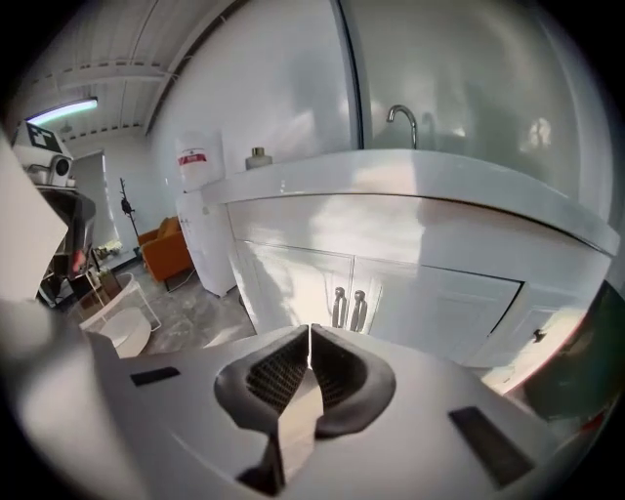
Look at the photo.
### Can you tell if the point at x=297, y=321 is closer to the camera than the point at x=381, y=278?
No.

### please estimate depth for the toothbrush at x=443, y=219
I don't see the toothbrush anywhere in the frame.

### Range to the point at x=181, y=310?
901 millimeters.

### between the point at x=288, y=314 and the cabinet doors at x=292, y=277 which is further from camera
The point at x=288, y=314.

